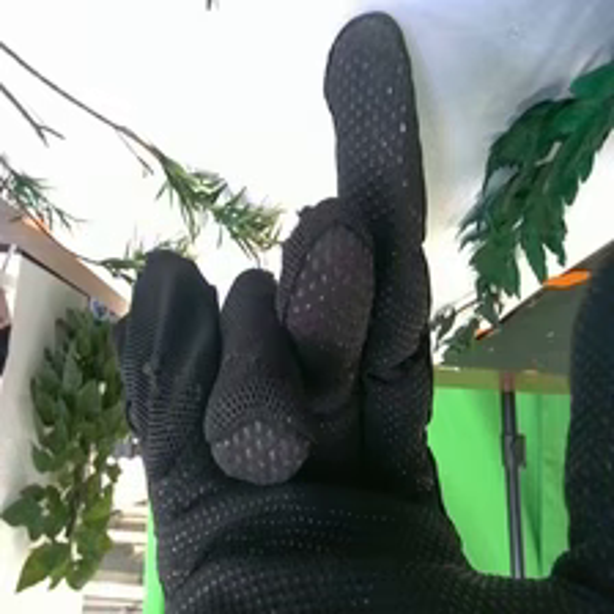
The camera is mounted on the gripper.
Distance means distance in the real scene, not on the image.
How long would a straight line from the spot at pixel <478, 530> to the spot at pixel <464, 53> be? approx. 1343 mm
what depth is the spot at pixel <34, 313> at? approx. 2350 mm
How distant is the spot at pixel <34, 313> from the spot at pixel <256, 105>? approx. 3076 mm
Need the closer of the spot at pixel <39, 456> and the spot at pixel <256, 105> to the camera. the spot at pixel <256, 105>
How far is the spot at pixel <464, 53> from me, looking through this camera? approx. 83 mm
